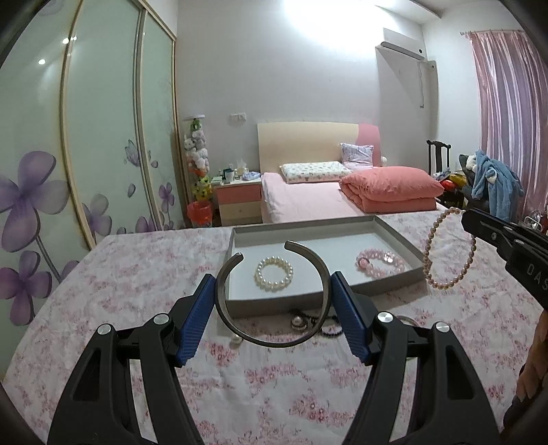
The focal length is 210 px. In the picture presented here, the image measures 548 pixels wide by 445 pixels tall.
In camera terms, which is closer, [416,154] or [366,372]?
[366,372]

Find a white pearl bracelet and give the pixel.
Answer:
(274,274)

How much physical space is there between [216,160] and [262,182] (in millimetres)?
625

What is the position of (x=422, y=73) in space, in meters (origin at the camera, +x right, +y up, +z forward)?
(2.164, 2.161, 1.893)

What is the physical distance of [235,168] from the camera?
2.248 m

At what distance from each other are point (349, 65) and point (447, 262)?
8.374ft

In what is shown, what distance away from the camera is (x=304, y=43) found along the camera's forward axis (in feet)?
5.697

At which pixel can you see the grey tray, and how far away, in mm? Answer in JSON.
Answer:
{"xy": [295, 303], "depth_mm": 251}

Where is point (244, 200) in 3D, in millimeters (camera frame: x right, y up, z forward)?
(-280, 215, 2072)

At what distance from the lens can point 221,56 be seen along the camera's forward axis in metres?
1.719

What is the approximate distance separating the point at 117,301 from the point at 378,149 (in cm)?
269.6

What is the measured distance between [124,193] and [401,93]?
3.191 meters

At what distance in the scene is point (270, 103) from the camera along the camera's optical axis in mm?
2013

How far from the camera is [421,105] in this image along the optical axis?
210.8 cm

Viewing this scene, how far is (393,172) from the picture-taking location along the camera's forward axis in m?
1.299

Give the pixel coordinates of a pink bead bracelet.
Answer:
(378, 262)

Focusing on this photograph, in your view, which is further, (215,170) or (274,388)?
(215,170)

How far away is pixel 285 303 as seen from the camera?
0.249 metres

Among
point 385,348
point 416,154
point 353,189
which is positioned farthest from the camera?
point 416,154

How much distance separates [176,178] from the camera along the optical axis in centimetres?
200.5

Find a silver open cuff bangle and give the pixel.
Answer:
(240, 334)
